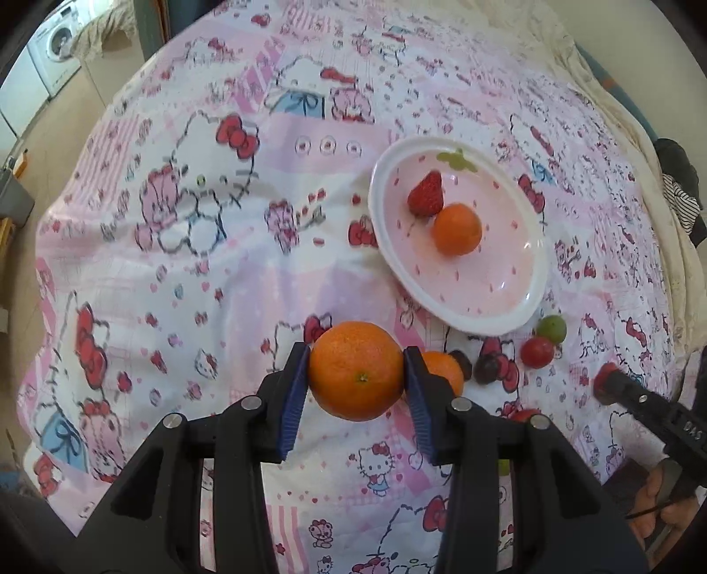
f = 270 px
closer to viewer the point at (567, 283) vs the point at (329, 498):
point at (329, 498)
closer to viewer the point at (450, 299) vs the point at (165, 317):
point at (165, 317)
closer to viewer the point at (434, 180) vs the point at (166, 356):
point at (166, 356)
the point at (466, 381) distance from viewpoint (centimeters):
19.8
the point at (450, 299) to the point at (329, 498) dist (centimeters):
17.4
